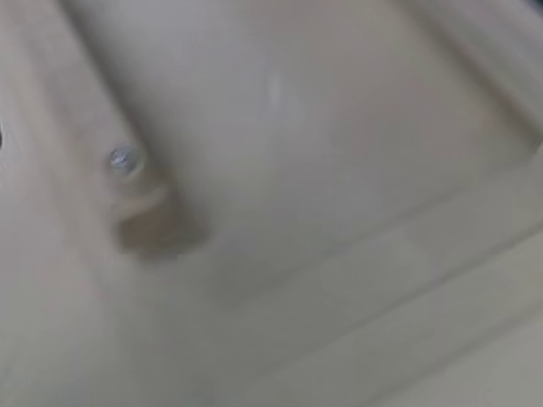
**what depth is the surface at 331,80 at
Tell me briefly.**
0.295 metres.

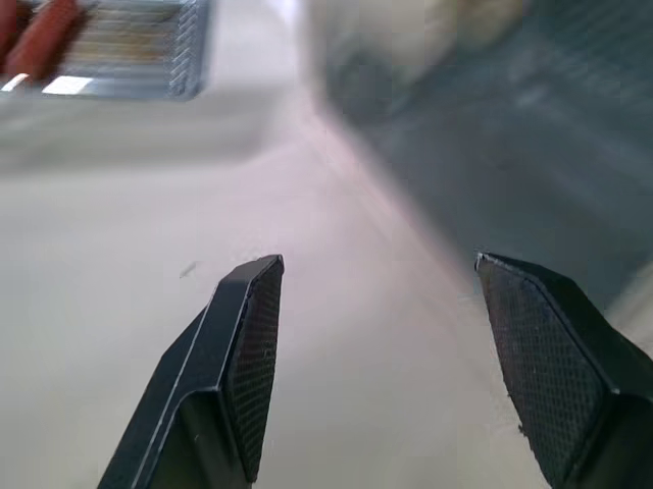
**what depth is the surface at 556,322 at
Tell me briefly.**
0.067 metres.

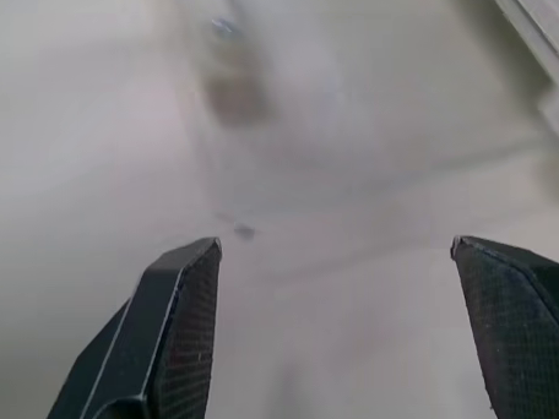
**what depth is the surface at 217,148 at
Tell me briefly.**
0.191 metres.

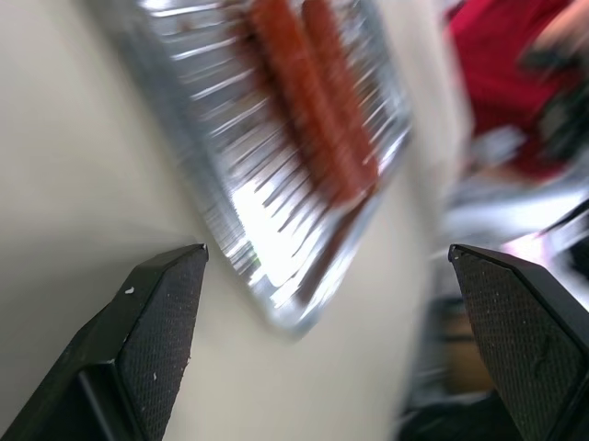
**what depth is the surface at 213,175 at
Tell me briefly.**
0.110 metres.

